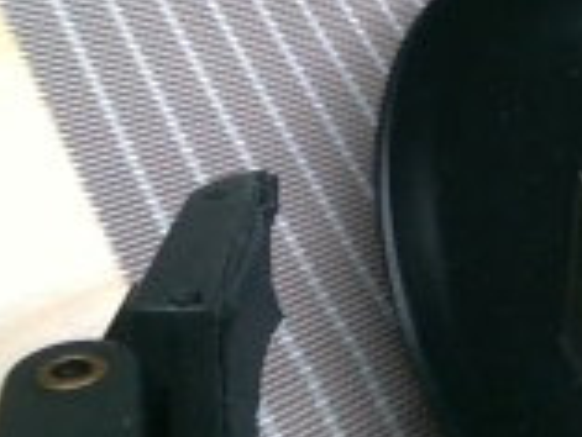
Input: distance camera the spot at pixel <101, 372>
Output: 7.3 cm.
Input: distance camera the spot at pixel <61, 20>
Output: 19.5 cm.
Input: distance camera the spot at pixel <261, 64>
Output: 20.8 cm.
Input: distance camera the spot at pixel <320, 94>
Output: 21.0 cm.
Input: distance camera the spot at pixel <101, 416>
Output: 6.7 cm.
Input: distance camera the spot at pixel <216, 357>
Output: 7.9 cm.
